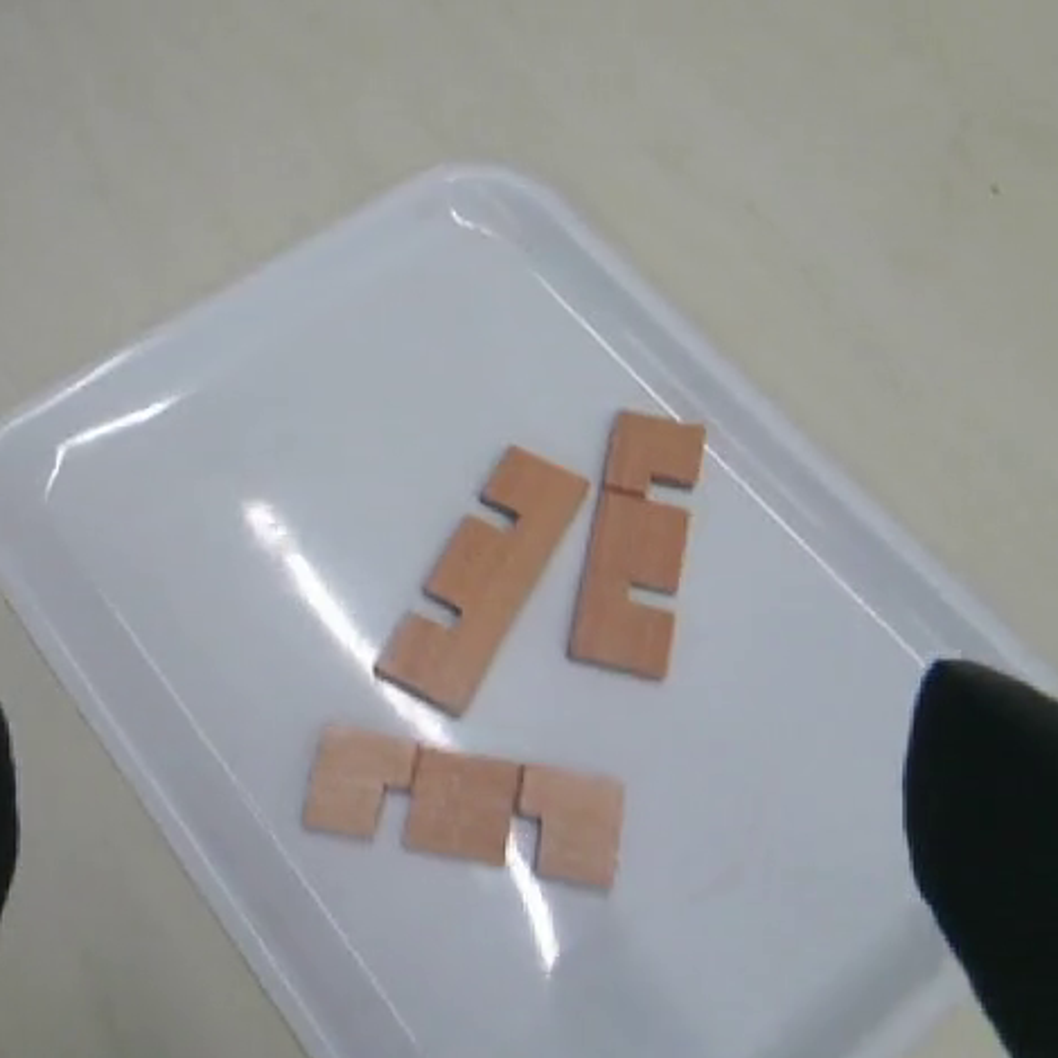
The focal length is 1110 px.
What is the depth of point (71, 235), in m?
0.348
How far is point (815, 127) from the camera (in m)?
0.370
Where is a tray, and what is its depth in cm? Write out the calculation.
Location: (210, 519)
Endpoints: (211, 901), (842, 481)
Apparent span = sqrt((842 - 211)**2 + (901 - 481)**2) = 758 px
Physical span ~ 19.7 cm
Distance = focal length * physical span / apparent span = 1110 * 19.7 / 758 = 28.8 cm
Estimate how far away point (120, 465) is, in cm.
31.2
